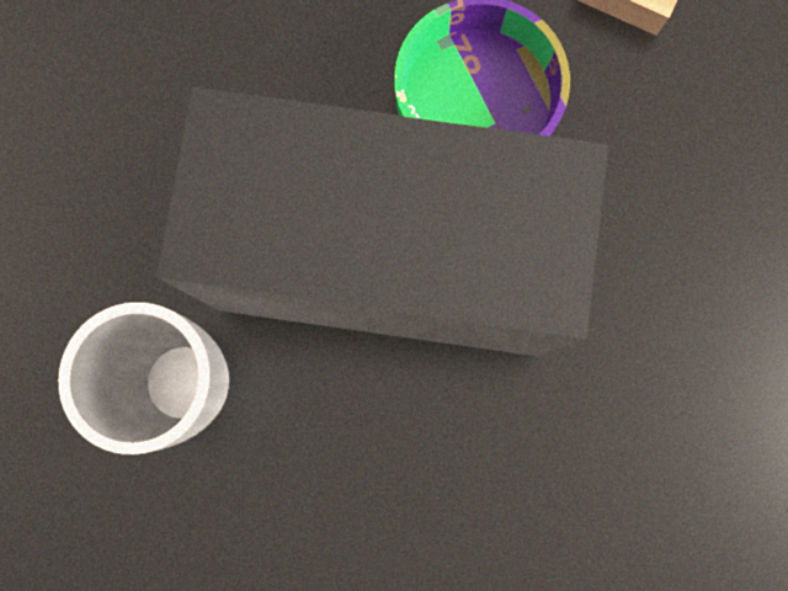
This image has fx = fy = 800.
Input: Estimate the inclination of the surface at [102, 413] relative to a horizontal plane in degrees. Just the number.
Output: 87
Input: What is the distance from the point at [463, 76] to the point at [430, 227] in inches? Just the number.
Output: 4.5
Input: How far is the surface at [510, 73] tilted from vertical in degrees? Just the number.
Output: 90
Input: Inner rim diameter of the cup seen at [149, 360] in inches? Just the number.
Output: 1.6
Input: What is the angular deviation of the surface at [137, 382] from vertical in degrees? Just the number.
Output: 14
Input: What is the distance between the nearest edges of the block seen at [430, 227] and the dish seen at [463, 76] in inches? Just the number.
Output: 0.3
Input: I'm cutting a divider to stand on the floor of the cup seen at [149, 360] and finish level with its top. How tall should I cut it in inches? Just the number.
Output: 2.3
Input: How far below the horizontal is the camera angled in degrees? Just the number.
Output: 82
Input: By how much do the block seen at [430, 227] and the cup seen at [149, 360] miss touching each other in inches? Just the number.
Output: 0.3
